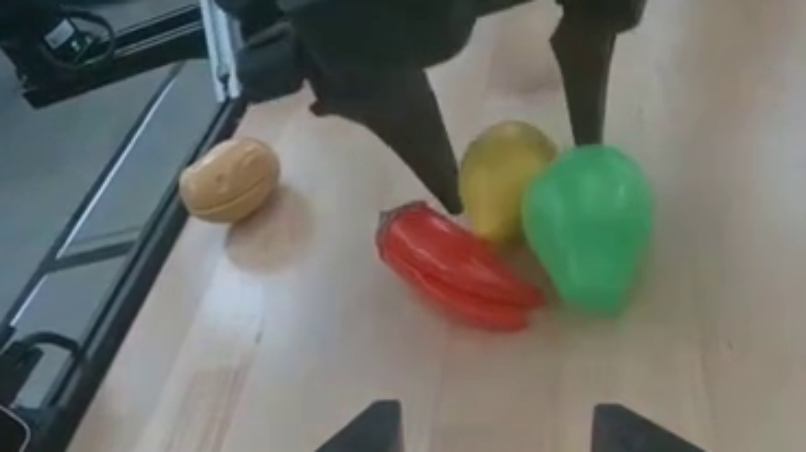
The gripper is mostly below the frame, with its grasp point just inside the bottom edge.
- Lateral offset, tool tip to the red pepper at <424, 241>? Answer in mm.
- 17 mm left
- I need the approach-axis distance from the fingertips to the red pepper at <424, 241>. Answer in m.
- 0.188 m
